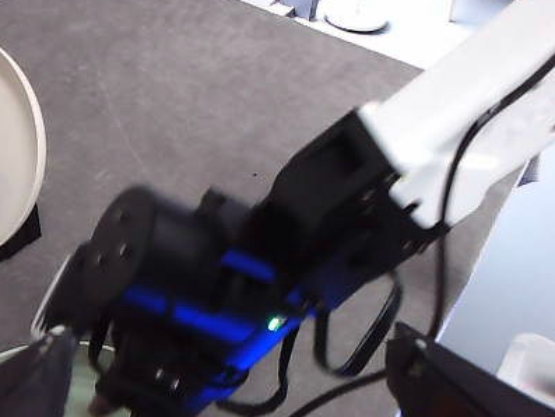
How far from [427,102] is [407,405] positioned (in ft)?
0.66

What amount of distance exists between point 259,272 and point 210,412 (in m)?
0.23

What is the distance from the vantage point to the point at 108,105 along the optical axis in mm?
790

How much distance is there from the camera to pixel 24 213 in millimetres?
518

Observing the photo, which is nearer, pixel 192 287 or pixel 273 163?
pixel 192 287

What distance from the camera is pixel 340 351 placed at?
55.5 cm

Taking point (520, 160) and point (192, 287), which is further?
point (520, 160)

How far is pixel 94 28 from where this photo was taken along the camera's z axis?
37.11 inches

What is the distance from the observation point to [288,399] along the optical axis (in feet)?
1.68

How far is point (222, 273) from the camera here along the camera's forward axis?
0.980 ft

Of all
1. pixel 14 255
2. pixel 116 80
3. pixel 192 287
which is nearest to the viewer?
pixel 192 287

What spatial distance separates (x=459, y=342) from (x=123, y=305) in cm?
146.9

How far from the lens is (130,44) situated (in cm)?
91.9

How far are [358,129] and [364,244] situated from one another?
0.06 meters

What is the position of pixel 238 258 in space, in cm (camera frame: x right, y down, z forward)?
(-1.8, 2.3, 29.8)

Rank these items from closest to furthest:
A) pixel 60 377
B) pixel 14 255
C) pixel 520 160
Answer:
pixel 60 377, pixel 520 160, pixel 14 255

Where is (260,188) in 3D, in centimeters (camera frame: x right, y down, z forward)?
(-1.9, -2.3, 70.9)

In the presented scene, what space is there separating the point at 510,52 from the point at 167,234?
17.2 centimetres

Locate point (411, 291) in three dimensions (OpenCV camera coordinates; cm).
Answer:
(12.9, 8.0, 62.1)

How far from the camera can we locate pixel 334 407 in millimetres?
512

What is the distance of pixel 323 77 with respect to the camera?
91.7 centimetres

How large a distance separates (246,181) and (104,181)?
15.8cm
